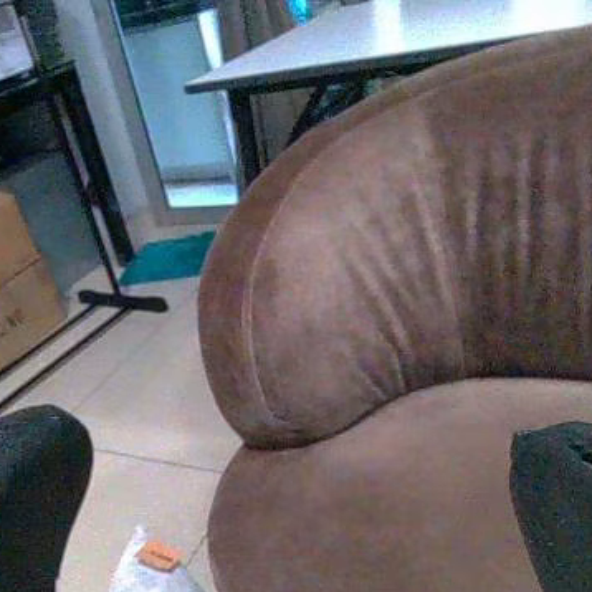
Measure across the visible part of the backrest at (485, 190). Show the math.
Real span: about 38.2 cm
Edges: (475, 54), (500, 374)
Span in the image = sqrt((500 - 475)^2 + (374 - 54)^2) = 321 px
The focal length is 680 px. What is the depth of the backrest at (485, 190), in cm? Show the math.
Depth = focal length * real span / span in the image = 680 * 38.2 / 321 = 80.9 cm
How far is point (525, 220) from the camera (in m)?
0.76
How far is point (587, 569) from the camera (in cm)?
8.2
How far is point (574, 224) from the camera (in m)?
0.74
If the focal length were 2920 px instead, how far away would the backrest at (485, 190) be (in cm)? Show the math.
Depth = focal length * real span / span in the image = 2920 * 38.2 / 321 = 347.5 cm
